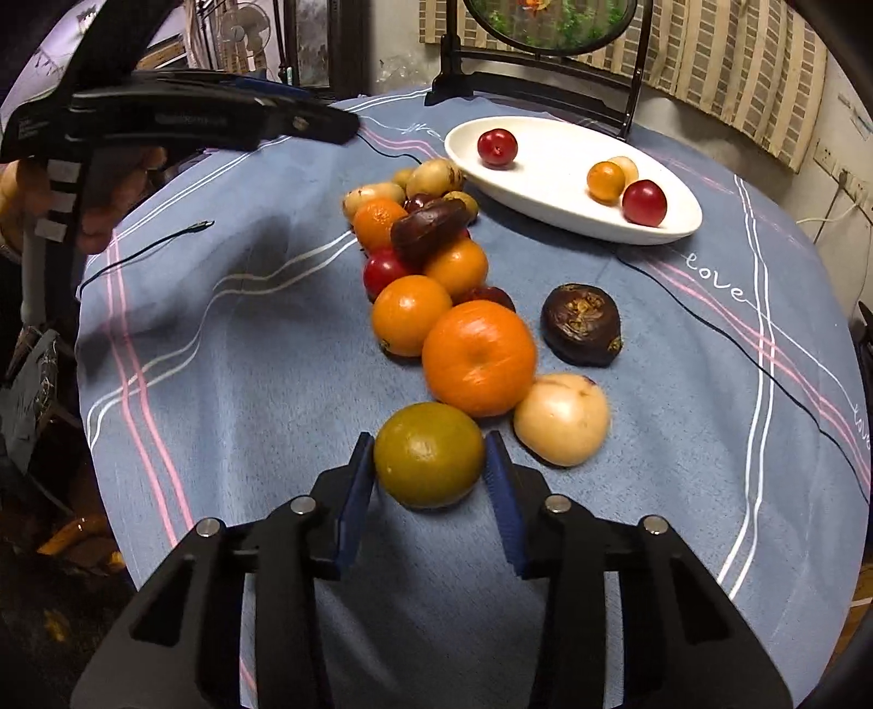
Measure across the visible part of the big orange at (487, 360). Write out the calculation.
Real size ≈ 4.3 cm
Opposite edges: (428, 332), (532, 383)
Size in the image = √((532 - 428)² + (383 - 332)²) = 116 px
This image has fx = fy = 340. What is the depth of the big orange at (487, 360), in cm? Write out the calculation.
Depth = focal length × real size / size in the image = 340 × 4.3 / 116 = 12.6 cm
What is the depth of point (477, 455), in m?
0.11
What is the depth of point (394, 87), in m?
1.16
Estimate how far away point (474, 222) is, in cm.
23.6
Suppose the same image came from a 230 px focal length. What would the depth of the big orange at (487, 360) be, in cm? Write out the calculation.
Depth = focal length × real size / size in the image = 230 × 4.3 / 116 = 8.5 cm
